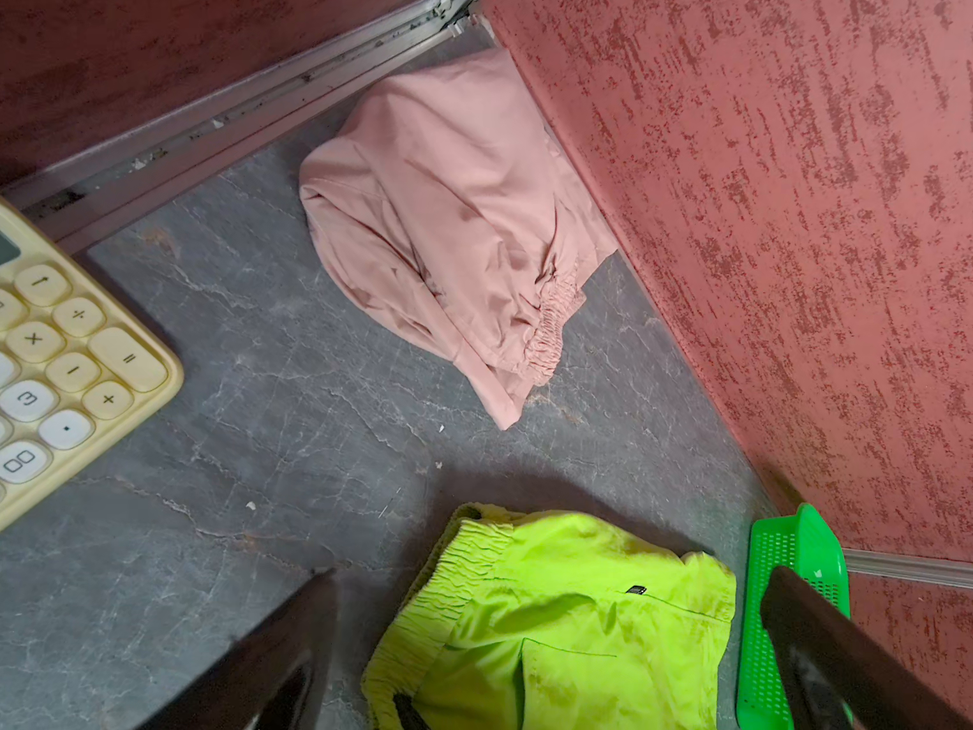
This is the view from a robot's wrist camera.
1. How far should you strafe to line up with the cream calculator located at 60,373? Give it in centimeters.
23.7 left
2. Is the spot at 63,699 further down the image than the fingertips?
yes
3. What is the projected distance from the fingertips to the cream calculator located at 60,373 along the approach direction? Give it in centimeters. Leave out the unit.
12.4
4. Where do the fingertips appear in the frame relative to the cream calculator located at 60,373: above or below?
below
